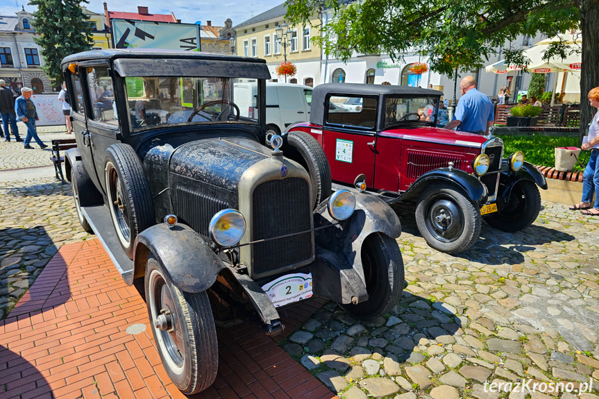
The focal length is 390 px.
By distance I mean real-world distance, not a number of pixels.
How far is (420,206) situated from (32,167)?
8934 millimetres

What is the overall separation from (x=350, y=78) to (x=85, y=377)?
1066 inches

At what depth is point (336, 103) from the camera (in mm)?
5812

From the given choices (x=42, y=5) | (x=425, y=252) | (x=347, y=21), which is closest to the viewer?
(x=425, y=252)

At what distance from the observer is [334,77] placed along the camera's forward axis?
28984 millimetres

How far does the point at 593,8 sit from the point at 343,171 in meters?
5.99

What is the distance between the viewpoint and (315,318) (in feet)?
10.9

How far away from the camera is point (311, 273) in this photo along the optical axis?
299 cm

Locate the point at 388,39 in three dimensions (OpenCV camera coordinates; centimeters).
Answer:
(196, -353, 869)

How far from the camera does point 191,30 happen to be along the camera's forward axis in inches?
616

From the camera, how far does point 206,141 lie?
3332 mm

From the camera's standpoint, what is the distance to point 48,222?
18.3 feet

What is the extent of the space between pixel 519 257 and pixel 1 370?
16.1ft

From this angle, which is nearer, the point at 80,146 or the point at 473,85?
the point at 80,146

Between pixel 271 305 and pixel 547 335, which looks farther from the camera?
pixel 547 335

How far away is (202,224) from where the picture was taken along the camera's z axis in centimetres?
293

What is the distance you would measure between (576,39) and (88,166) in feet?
43.3

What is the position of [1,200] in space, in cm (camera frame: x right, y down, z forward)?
(-501, 1, 661)

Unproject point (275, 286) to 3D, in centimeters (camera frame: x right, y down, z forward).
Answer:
(-16, 59, 265)

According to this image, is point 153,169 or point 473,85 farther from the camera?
point 473,85

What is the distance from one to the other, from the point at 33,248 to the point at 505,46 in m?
27.0

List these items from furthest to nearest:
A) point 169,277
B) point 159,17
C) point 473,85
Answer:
point 159,17 > point 473,85 > point 169,277

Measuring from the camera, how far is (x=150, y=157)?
3381 mm
